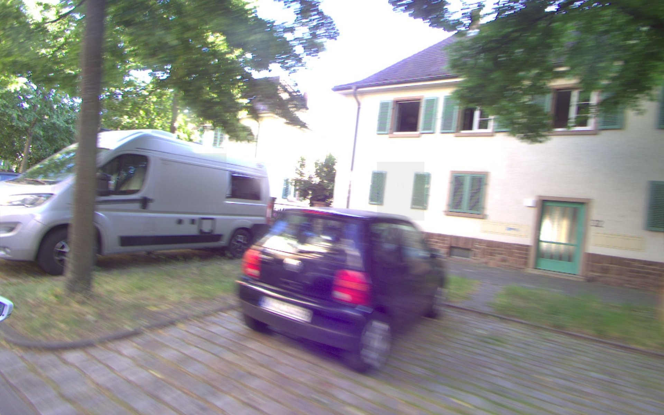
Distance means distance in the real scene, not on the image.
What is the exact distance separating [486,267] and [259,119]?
8.78 m

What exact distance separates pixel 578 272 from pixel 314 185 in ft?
35.9

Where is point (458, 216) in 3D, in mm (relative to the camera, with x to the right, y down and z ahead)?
(4518, -15, 12317)

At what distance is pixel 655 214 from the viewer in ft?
31.3

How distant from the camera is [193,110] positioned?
556cm

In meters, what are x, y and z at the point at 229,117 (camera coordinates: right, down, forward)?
(-1.61, -1.48, 5.27)

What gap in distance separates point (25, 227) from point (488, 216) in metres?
12.0

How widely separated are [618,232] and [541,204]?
210cm

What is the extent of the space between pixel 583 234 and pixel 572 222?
0.46 meters

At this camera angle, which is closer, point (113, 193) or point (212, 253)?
point (113, 193)

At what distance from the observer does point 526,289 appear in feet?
23.5

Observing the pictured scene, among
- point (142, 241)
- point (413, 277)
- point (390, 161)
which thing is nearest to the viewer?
point (413, 277)

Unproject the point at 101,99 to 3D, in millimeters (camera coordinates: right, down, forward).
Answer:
(-2541, -1241, 3742)

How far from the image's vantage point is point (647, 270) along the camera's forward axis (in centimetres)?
959

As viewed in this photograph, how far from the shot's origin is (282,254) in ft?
11.5

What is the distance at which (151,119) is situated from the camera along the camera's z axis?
14582 mm

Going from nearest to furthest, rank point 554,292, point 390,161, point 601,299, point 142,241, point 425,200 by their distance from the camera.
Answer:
point 142,241 < point 601,299 < point 554,292 < point 425,200 < point 390,161

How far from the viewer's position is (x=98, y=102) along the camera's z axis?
369 cm

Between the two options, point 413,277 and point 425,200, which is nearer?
point 413,277

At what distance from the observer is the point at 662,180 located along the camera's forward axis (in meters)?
9.55

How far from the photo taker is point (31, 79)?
468 centimetres

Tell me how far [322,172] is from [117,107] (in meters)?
8.48
